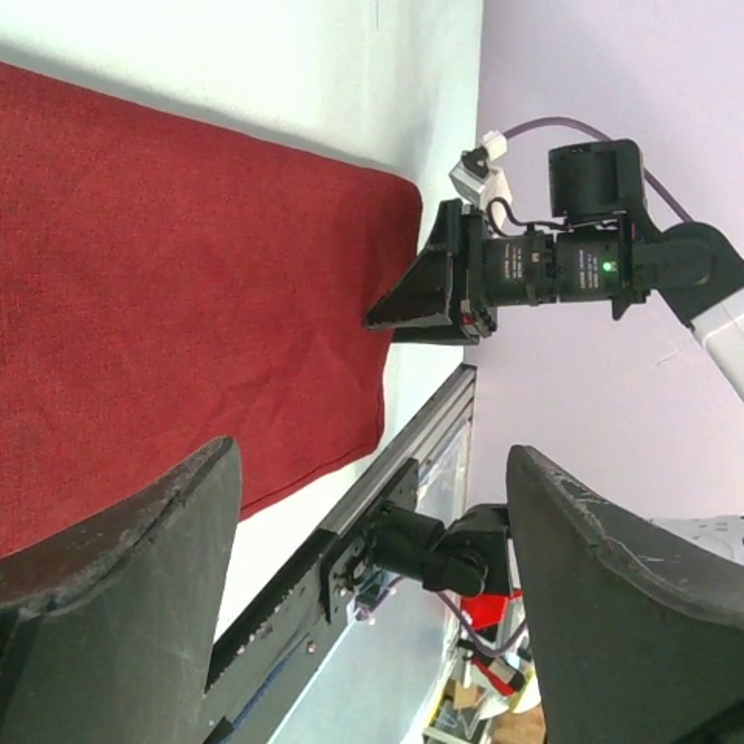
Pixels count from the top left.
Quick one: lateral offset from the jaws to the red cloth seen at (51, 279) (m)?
left 0.135 m
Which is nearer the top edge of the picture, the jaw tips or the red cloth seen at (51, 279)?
the red cloth seen at (51, 279)
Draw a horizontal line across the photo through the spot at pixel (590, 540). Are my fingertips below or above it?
above
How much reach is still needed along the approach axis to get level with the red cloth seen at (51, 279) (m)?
0.125 m
